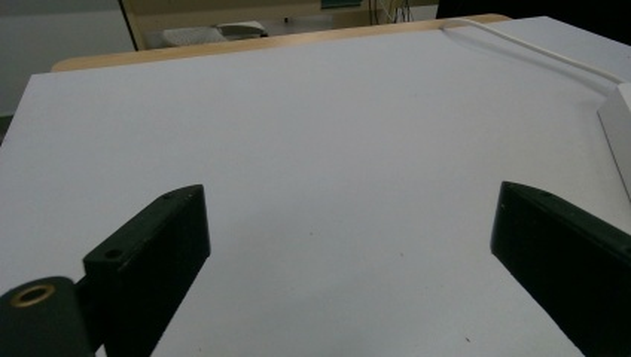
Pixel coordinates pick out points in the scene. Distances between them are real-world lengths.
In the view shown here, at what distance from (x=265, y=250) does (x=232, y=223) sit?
3.2 cm

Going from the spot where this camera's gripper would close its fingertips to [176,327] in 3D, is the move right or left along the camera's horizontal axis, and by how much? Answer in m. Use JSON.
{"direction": "left", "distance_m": 0.081}

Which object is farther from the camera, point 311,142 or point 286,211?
point 311,142

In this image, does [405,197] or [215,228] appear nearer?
[215,228]

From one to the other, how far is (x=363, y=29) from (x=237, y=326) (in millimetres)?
506

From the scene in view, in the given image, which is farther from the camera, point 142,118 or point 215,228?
point 142,118

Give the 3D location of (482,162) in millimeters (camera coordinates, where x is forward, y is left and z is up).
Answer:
(271, -141, 13)

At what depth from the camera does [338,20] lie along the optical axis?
170.4 cm

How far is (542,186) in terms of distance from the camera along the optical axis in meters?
0.249

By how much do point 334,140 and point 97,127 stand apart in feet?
0.704

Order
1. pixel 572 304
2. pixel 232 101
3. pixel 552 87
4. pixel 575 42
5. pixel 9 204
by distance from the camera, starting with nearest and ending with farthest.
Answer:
pixel 572 304 < pixel 9 204 < pixel 232 101 < pixel 552 87 < pixel 575 42

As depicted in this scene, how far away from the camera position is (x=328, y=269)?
7.53 inches

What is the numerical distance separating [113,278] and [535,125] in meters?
0.368

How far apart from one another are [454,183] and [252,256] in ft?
0.531

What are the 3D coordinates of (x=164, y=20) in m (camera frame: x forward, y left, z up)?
(1.202, 0.567, 0.595)

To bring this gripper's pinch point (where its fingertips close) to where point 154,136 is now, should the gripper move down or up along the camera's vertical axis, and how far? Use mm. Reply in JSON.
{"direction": "up", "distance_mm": 45}

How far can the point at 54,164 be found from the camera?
252 mm

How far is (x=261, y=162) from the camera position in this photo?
0.262 m

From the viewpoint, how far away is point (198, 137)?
0.932 feet

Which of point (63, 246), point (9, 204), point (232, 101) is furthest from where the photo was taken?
point (232, 101)

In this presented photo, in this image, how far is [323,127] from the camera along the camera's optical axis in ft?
0.990

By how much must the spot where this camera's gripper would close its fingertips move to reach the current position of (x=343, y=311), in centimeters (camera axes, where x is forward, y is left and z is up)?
(5.9, -0.5, -6.4)

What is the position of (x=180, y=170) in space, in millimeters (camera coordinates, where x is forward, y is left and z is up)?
(252, 105, 7)

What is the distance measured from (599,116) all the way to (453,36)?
24.5cm

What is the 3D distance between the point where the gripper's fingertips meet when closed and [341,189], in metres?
0.129

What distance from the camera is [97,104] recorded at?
0.319 meters

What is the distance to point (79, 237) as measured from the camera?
0.663 feet
